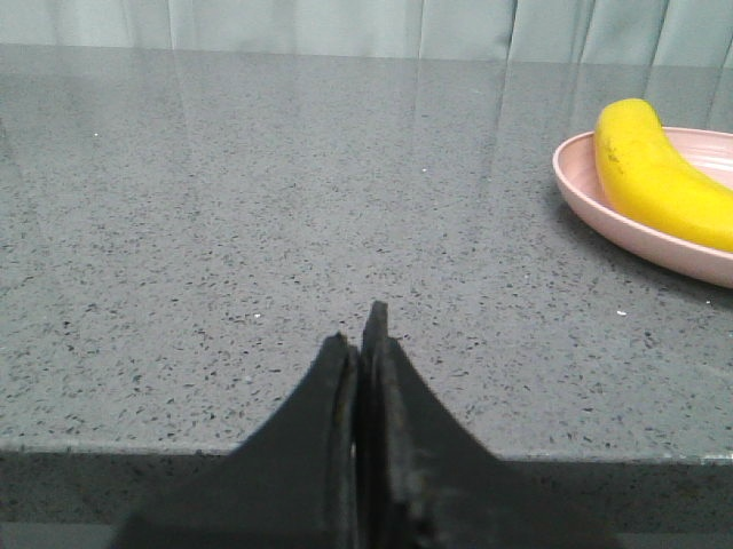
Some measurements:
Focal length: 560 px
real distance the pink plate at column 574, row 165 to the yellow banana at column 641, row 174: 61 mm
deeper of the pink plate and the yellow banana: the pink plate
